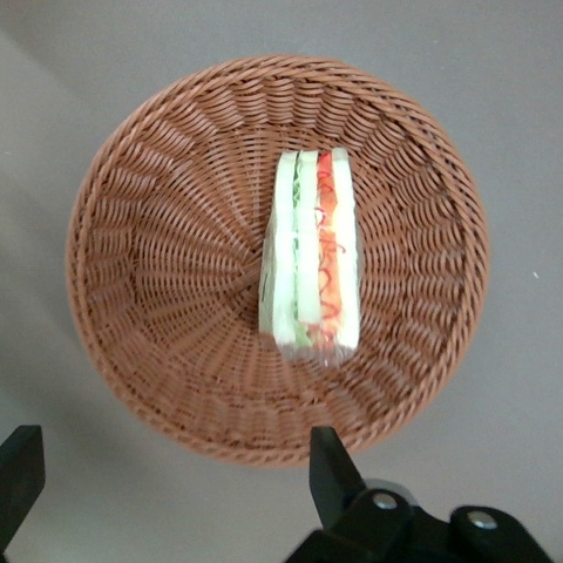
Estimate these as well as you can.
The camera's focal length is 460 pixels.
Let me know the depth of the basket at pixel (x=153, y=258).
366 mm
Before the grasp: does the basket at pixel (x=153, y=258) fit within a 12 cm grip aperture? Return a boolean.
false
